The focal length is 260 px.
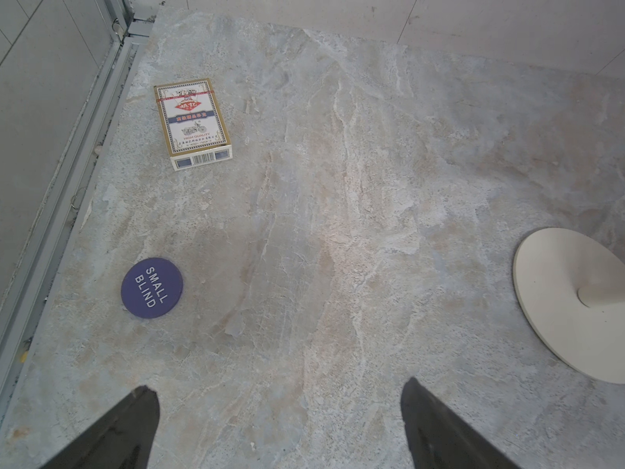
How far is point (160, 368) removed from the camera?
0.583ft

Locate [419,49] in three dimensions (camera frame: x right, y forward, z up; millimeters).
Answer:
(145, 397, 240)

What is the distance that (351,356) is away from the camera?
213 millimetres

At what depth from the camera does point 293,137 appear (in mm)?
290

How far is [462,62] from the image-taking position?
40.2cm

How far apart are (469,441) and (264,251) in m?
0.187

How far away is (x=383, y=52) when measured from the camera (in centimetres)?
38.0

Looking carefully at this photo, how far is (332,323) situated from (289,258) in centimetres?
6.3

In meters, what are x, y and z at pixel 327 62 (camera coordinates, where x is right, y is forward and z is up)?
(0.016, 0.350, 0.206)

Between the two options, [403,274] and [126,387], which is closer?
[126,387]

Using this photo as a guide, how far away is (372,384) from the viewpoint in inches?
8.18

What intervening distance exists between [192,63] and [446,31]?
0.357 metres

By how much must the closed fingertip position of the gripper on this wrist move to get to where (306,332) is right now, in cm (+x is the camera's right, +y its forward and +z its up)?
(0.5, 11.9, -2.1)

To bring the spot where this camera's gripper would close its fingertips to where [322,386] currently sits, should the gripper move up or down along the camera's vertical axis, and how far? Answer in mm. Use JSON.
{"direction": "down", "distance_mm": 55}

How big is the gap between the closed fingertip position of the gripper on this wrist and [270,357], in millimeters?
114

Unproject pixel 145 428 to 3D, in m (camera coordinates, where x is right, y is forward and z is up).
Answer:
(-0.054, 0.076, -0.059)

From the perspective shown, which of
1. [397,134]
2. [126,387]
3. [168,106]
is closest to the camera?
[126,387]

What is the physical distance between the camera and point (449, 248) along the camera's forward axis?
0.275m

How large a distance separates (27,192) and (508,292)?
476mm

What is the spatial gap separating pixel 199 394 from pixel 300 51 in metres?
0.376

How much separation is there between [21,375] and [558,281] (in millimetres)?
463

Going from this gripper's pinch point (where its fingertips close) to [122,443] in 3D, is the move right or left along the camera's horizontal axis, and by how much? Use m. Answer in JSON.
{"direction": "left", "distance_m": 0.042}

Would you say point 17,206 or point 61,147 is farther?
point 61,147

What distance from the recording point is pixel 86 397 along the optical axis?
16.0 cm

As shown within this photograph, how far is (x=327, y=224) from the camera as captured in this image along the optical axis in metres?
0.256

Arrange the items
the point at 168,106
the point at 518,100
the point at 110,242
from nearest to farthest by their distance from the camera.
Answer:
the point at 110,242
the point at 168,106
the point at 518,100
